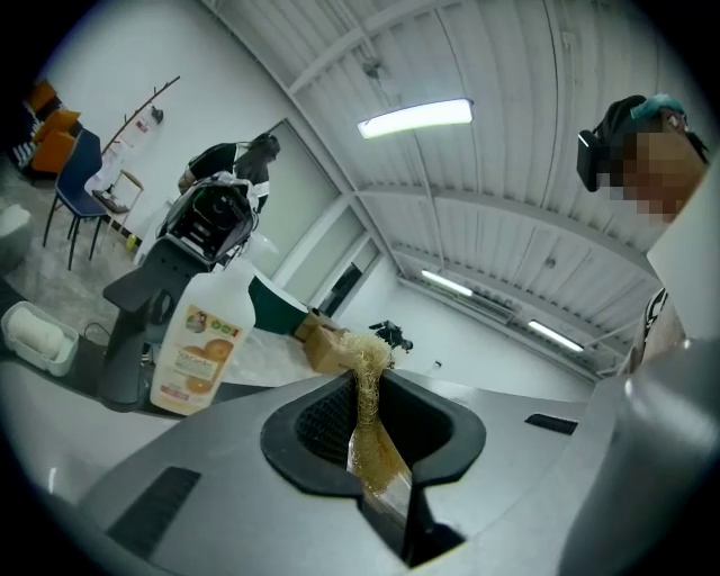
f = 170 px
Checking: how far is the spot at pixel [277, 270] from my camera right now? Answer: 2.74 m
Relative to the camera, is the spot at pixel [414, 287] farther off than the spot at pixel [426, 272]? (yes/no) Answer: yes
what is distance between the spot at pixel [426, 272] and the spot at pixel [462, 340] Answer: 1.96 m
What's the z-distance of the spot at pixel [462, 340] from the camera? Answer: 3.85 m
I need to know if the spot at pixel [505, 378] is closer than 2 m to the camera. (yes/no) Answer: no
